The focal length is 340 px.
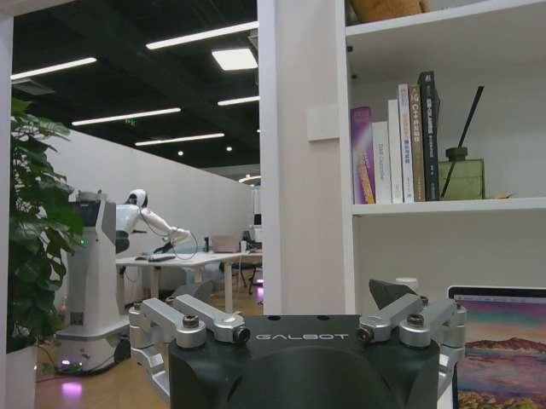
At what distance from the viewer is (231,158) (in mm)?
6744

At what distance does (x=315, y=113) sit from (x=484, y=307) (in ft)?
2.01

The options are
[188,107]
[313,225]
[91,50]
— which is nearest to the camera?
[313,225]

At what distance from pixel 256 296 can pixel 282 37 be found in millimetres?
4318

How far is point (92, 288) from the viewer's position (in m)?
2.42

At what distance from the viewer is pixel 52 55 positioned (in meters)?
4.84

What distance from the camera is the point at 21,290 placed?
1.77m

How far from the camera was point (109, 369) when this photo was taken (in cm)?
246.0

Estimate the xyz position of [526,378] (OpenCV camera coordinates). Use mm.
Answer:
(342, 230, 449)

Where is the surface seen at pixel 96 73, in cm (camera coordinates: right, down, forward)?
(-302.2, -231.6, 570.9)

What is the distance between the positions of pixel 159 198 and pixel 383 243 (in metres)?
4.41

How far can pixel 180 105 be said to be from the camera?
6.34 metres

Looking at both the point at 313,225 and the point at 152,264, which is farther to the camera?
the point at 152,264

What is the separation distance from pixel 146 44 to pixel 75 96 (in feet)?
7.77

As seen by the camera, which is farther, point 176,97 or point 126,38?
point 176,97

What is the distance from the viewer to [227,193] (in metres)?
6.52

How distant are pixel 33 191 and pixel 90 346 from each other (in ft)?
3.82

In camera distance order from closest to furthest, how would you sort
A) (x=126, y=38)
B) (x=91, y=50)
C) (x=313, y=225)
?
1. (x=313, y=225)
2. (x=126, y=38)
3. (x=91, y=50)

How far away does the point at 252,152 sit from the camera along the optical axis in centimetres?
663.2

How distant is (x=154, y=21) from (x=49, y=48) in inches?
65.76

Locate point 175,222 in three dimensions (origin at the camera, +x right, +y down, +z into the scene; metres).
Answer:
(-1.463, 0.210, 5.004)

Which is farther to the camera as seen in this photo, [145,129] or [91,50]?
[145,129]

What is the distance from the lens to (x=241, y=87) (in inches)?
244.80
